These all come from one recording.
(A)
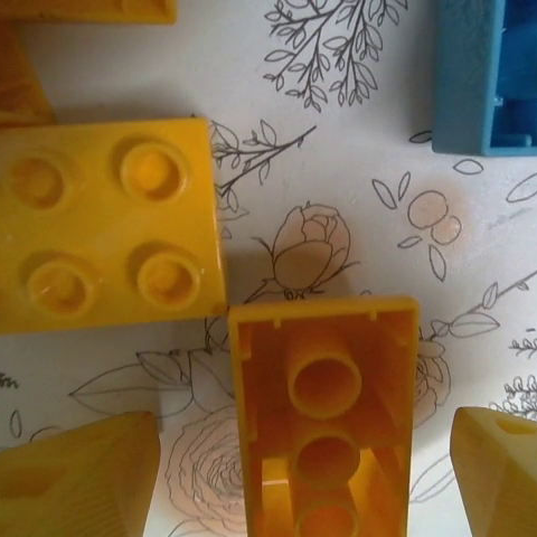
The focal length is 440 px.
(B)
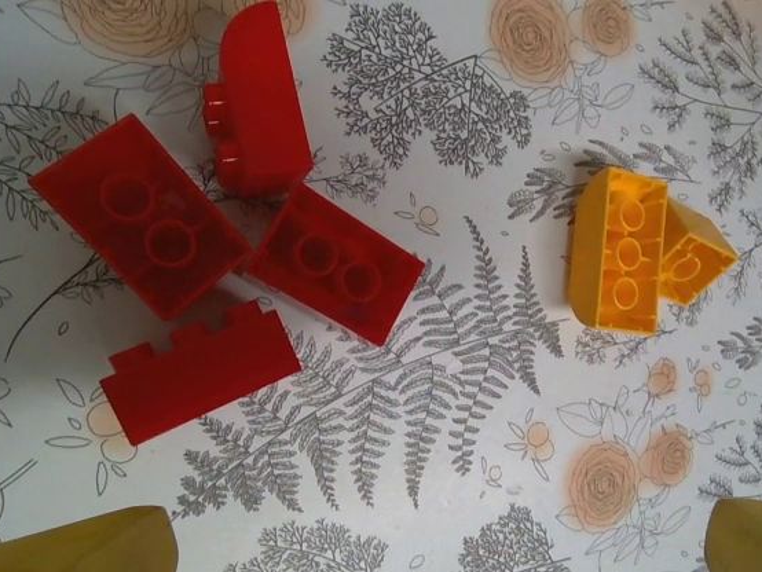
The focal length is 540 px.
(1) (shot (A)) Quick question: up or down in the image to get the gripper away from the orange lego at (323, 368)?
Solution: down
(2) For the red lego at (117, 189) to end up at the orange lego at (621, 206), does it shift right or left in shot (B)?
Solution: right
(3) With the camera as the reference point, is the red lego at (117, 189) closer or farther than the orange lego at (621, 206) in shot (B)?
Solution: closer
